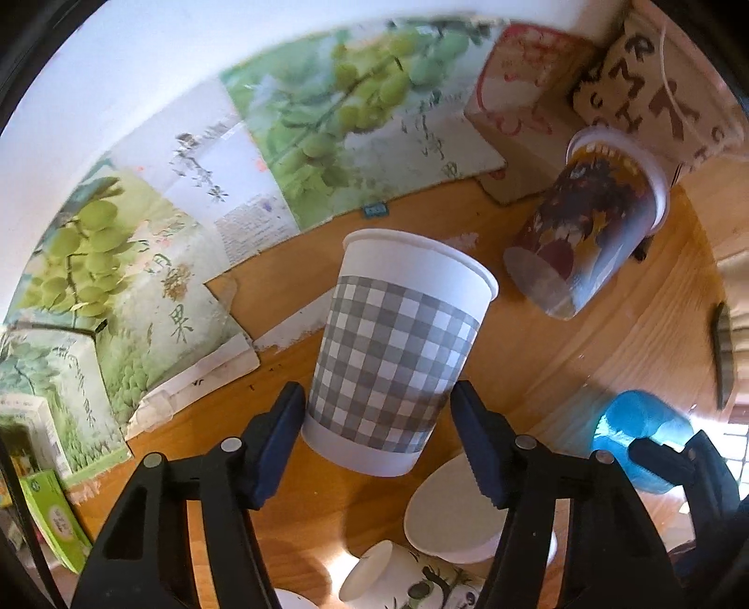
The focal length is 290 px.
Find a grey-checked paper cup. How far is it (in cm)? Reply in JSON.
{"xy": [393, 356], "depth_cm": 9.4}
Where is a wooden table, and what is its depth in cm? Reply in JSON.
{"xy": [584, 365], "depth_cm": 16.5}
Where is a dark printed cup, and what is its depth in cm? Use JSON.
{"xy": [590, 229], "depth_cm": 11.2}
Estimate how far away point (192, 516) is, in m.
0.143
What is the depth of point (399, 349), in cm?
9.4
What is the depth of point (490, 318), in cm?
16.8
